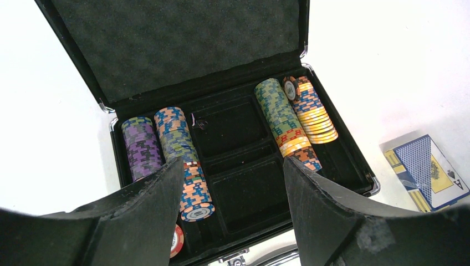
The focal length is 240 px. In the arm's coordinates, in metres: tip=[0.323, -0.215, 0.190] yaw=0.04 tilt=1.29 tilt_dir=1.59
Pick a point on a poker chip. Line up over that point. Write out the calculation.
Poker chip: pixel (170, 120)
Spot straight below the gripper: (228, 201)
Error right in the image ≈ -0.075 m
Error up in the image ≈ 0.094 m
Image right, in the arm's axes = (cos(yaw), sin(yaw)) = (cos(0.04), sin(0.04)) = (0.999, 0.040)
Image up, in the arm's axes = (-sin(yaw), cos(yaw)) = (-0.040, 0.999)
Move = error right × image right + error up × image up = -0.075 × (0.999, 0.040) + 0.094 × (-0.040, 0.999) = (-0.079, 0.091) m
New position = tip + move = (0.323, -0.215) + (-0.079, 0.091) = (0.244, -0.124) m
Distance to move = √((-0.079)² + 0.091²) = 0.121 m
Lined up before moving (within 0.02 m)? 0.121 ≥ 0.02, so no
